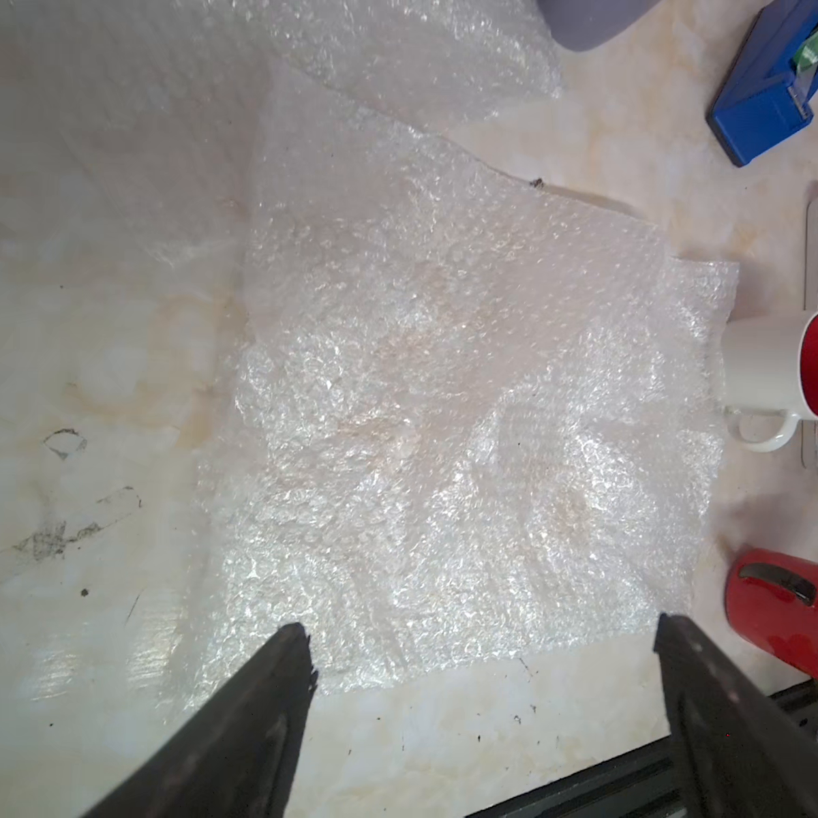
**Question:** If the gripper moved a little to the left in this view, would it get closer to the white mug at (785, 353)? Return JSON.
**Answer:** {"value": "no"}

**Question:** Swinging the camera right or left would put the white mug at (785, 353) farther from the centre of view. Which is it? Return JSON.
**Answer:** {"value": "left"}

